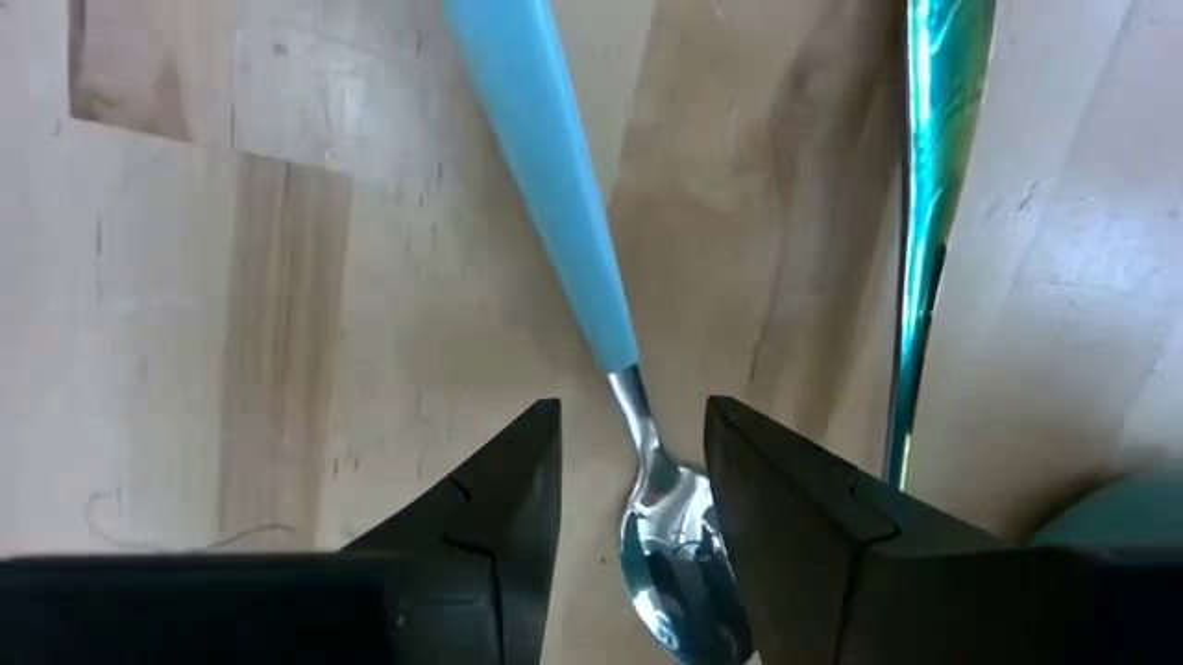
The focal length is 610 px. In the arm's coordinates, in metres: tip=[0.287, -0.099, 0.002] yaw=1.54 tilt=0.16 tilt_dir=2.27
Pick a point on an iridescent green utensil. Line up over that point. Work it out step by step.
Iridescent green utensil: pixel (938, 113)
Going straight down, the gripper lands at: (630, 404)
Error right in the image: about 0.052 m
Error up in the image: about 0.057 m
Image right, in the arm's axes = (cos(yaw), sin(yaw)) = (cos(1.54), sin(1.54)) = (0.031, 1.000)
Image up, in the arm's axes = (-sin(yaw), cos(yaw)) = (-1.000, 0.031)
Move = error right * image right + error up * image up = 0.052 * (0.031, 1.000) + 0.057 * (-1.000, 0.031) = (-0.055, 0.054) m
Goal = tip + move = (0.287, -0.099) + (-0.055, 0.054) = (0.232, -0.045) m
Distance to move = sqrt((-0.055)^2 + 0.054^2) = 0.077 m
Lined up before the move (within 0.02 m)? 0.077 >= 0.02, so no
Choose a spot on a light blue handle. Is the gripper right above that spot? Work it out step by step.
Light blue handle: pixel (503, 28)
Going straight down, the gripper lands at: (630, 404)
Error right in the image: about -0.024 m
Error up in the image: about 0.067 m
Image right, in the arm's axes = (cos(yaw), sin(yaw)) = (cos(1.54), sin(1.54)) = (0.031, 1.000)
Image up, in the arm's axes = (-sin(yaw), cos(yaw)) = (-1.000, 0.031)
Move = error right * image right + error up * image up = -0.024 * (0.031, 1.000) + 0.067 * (-1.000, 0.031) = (-0.068, -0.022) m
Goal = tip + move = (0.287, -0.099) + (-0.068, -0.022) = (0.219, -0.121) m
Distance to move = sqrt((-0.068)^2 + (-0.022)^2) = 0.071 m
Lined up (within 0.02 m)? 0.071 >= 0.02, so no
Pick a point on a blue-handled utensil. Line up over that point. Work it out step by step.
Blue-handled utensil: pixel (675, 566)
Going straight down, the gripper lands at: (630, 404)
Error right in the image: about 0.011 m
Error up in the image: about -0.039 m
Image right, in the arm's axes = (cos(yaw), sin(yaw)) = (cos(1.54), sin(1.54)) = (0.031, 1.000)
Image up, in the arm's axes = (-sin(yaw), cos(yaw)) = (-1.000, 0.031)
Move = error right * image right + error up * image up = 0.011 * (0.031, 1.000) + (-0.039) * (-1.000, 0.031) = (0.039, 0.010) m
Goal = tip + move = (0.287, -0.099) + (0.039, 0.010) = (0.326, -0.089) m
Distance to move = sqrt(0.039^2 + 0.010^2) = 0.040 m
Lined up before the move (within 0.02 m)? 0.040 >= 0.02, so no
